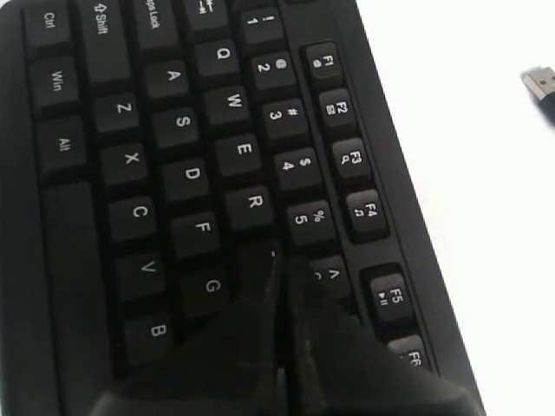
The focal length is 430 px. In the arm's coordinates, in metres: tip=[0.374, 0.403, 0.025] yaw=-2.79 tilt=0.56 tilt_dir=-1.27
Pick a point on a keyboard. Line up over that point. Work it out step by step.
Keyboard: pixel (178, 133)
Spot straight below the gripper: (279, 306)
Gap right in the image ~ -0.036 m
Gap up in the image ~ 0.057 m
Image right, in the arm's axes = (cos(yaw), sin(yaw)) = (cos(-2.79), sin(-2.79)) = (-0.939, -0.344)
Image up, in the arm's axes = (-sin(yaw), cos(yaw)) = (0.344, -0.939)
Move = gap right * image right + gap up * image up = -0.036 * (-0.939, -0.344) + 0.057 * (0.344, -0.939) = (0.053, -0.041) m
New position = tip + move = (0.374, 0.403) + (0.053, -0.041) = (0.427, 0.362) m
Distance to move = sqrt(0.053**2 + (-0.041)**2) = 0.067 m
Lined up to begin with (within 0.02 m)? 0.067 >= 0.02, so no
